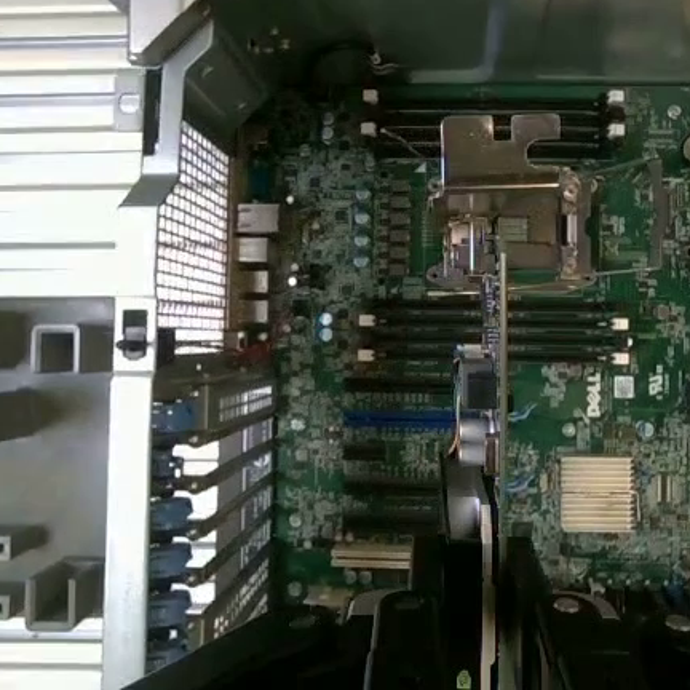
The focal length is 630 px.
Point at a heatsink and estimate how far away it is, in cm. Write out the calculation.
Position in the image: (606, 494)
Opposite edges: (598, 456), (598, 534)
Span in the image = 534 - 456 = 78 px
Physical span ≈ 4.5 cm
Depth = focal length · physical span / span in the image = 630 · 4.5 / 78 = 36.3 cm
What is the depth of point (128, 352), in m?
0.240
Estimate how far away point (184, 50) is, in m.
0.258
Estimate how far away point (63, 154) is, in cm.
41.8
